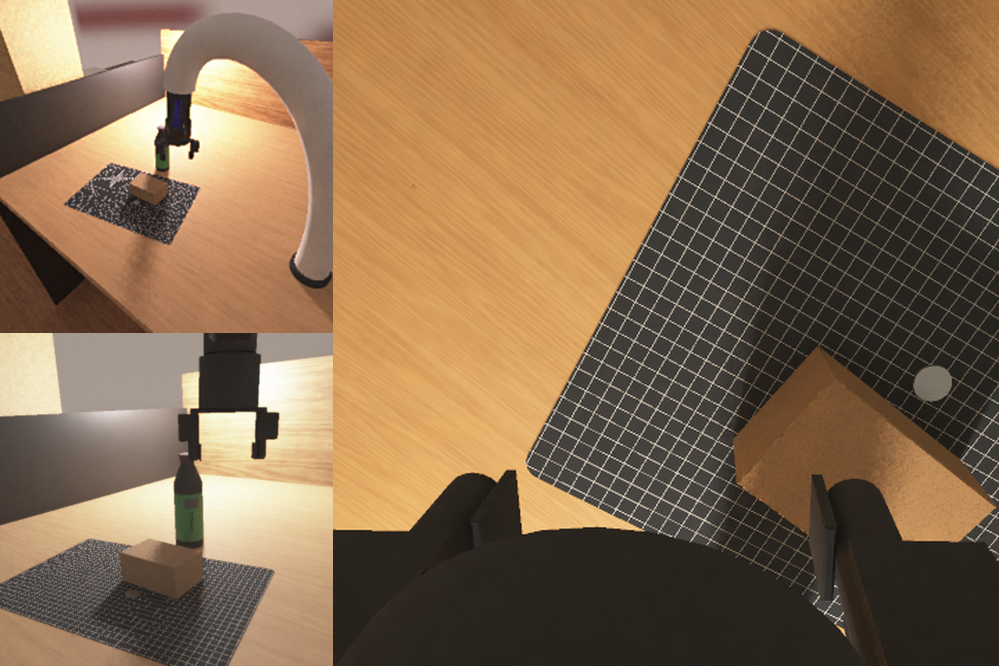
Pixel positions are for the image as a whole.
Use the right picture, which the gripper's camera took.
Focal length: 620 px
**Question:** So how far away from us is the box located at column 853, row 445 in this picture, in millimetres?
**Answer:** 289mm.

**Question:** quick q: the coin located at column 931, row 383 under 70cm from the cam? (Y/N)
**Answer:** Y.

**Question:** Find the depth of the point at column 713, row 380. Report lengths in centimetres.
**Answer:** 33.6cm.

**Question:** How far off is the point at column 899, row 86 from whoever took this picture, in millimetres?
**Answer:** 287mm.

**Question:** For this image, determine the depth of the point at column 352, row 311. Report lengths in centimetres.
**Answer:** 34.0cm.

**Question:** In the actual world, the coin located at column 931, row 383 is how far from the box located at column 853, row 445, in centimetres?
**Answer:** 7.0cm.

